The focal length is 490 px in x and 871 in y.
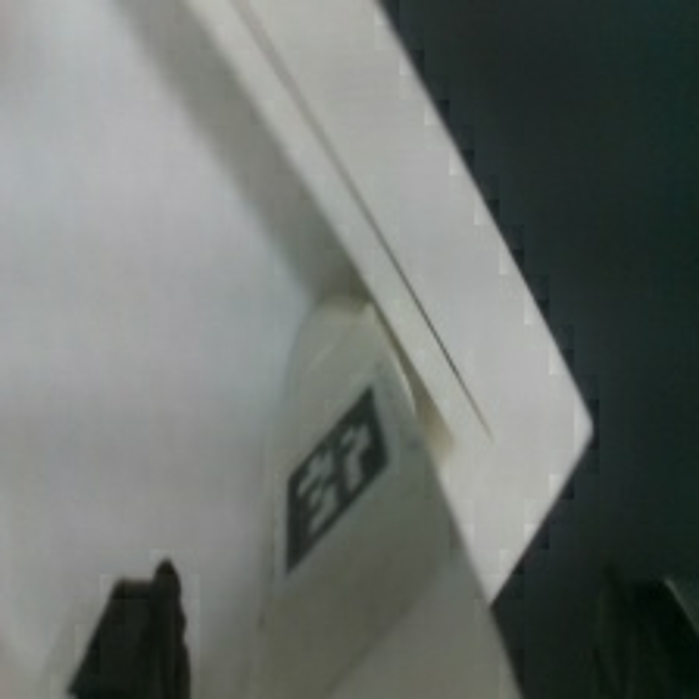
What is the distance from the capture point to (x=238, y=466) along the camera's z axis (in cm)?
14.4

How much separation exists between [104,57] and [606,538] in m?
0.172

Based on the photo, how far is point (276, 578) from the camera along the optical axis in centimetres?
8.1

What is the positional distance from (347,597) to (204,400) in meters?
0.083

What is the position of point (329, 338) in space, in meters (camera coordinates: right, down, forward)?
(-0.006, -0.001, 0.123)

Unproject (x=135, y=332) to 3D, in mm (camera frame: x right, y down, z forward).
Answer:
(-60, -2, 135)

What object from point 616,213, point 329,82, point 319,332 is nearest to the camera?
point 329,82

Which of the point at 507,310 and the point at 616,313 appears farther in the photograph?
the point at 616,313

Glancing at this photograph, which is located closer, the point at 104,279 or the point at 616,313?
the point at 104,279

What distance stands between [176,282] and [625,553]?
153 mm

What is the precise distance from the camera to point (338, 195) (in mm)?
111

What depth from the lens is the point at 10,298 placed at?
0.428 feet

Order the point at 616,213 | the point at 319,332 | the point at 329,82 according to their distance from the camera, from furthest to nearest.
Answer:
the point at 616,213 > the point at 319,332 > the point at 329,82

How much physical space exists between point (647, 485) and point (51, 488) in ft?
0.607

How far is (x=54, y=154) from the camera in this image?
0.415 ft

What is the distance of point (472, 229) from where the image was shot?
4.57 inches

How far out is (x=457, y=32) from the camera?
0.449 feet

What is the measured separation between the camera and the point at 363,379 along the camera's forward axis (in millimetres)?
103

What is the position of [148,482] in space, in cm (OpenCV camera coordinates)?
(-5.9, 2.2, 14.2)

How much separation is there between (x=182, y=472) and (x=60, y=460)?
33 millimetres

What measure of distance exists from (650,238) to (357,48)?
103mm

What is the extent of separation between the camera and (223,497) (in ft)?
0.475

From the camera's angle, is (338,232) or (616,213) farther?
(616,213)
